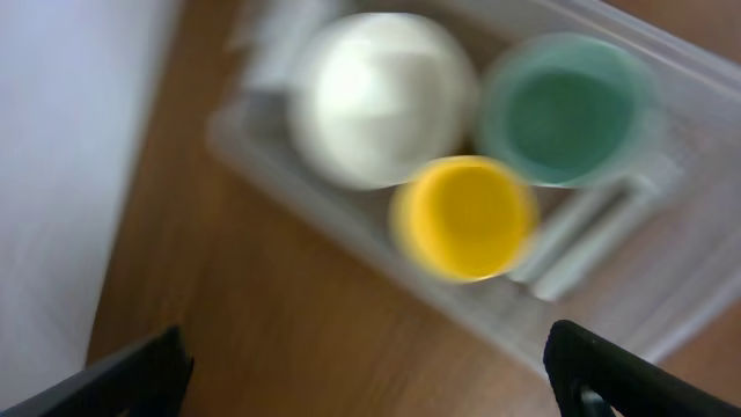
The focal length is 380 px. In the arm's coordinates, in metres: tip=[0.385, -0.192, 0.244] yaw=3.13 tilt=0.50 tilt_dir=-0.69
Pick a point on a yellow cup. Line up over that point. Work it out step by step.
Yellow cup: pixel (464, 210)
Spot straight below the gripper: (468, 228)
Offset right in the picture ≈ -0.003 m
Offset up in the picture ≈ 0.011 m
Picture right, in the arm's axes = (cos(yaw), sin(yaw)) = (cos(3.13), sin(3.13)) = (-1.000, 0.012)
Picture up, in the arm's axes = (-sin(yaw), cos(yaw)) = (-0.012, -1.000)
Move = offset right × picture right + offset up × picture up = -0.003 × (-1.000, 0.012) + 0.011 × (-0.012, -1.000) = (0.003, -0.011) m
New position = tip + move = (0.385, -0.192) + (0.003, -0.011) = (0.388, -0.203) m
Length of the move = √(0.003² + (-0.011)²) = 0.011 m
Lined up before the move (within 0.02 m)? 0.011 < 0.02, so yes
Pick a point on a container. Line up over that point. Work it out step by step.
Container: pixel (665, 284)
Spot straight below the gripper: (468, 228)
Offset right in the picture ≈ 0.135 m
Offset up in the picture ≈ -0.048 m
Picture right, in the arm's axes = (cos(yaw), sin(yaw)) = (cos(3.13), sin(3.13)) = (-1.000, 0.012)
Picture up, in the arm's axes = (-sin(yaw), cos(yaw)) = (-0.012, -1.000)
Move = offset right × picture right + offset up × picture up = 0.135 × (-1.000, 0.012) + (-0.048) × (-0.012, -1.000) = (-0.134, 0.050) m
New position = tip + move = (0.385, -0.192) + (-0.134, 0.050) = (0.251, -0.142) m
Length of the move = √((-0.134)² + 0.050²) = 0.143 m
Lined up before the move (within 0.02 m)? 0.143 ≥ 0.02, so no
